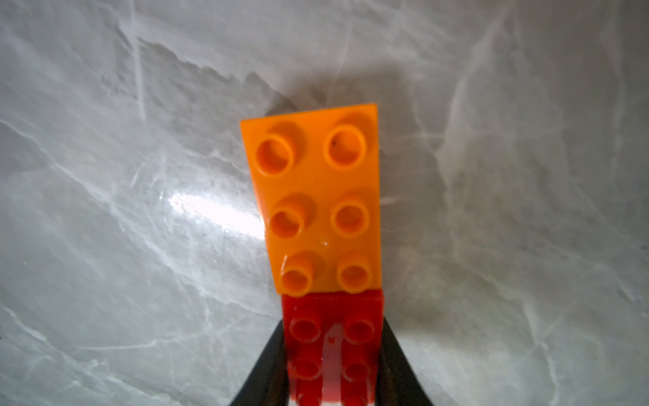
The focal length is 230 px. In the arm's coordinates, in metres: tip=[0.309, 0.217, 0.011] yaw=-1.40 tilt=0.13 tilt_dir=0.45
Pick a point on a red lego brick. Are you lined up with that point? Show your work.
Red lego brick: pixel (332, 323)
Going straight down, the gripper lands at: (324, 332)
Error right in the picture ≈ 0.003 m
Error up in the picture ≈ 0.023 m
Picture right, in the arm's axes = (cos(yaw), sin(yaw)) = (cos(-1.40), sin(-1.40)) = (0.170, -0.985)
Picture up, in the arm's axes = (-sin(yaw), cos(yaw)) = (0.985, 0.170)
Move = error right × picture right + error up × picture up = 0.003 × (0.170, -0.985) + 0.023 × (0.985, 0.170) = (0.023, 0.001) m
Target = tip + move = (0.309, 0.217) + (0.023, 0.001) = (0.332, 0.218) m
Distance to move = √(0.023² + 0.001²) = 0.023 m
Lined up (within 0.02 m)? 0.023 ≥ 0.02, so no
